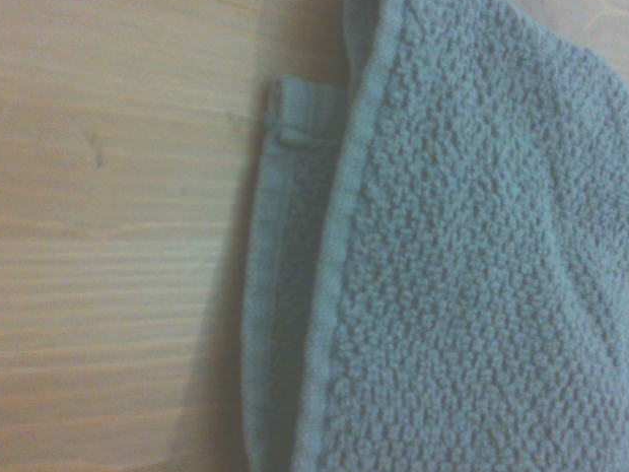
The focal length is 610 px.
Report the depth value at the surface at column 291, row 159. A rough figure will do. 15 centimetres
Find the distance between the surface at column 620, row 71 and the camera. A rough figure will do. 24 centimetres
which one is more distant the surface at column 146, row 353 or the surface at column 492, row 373 the surface at column 492, row 373
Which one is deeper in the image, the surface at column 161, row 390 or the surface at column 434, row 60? the surface at column 434, row 60
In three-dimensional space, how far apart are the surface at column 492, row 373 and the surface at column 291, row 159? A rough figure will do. 8 centimetres
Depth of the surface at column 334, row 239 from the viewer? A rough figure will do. 14 centimetres
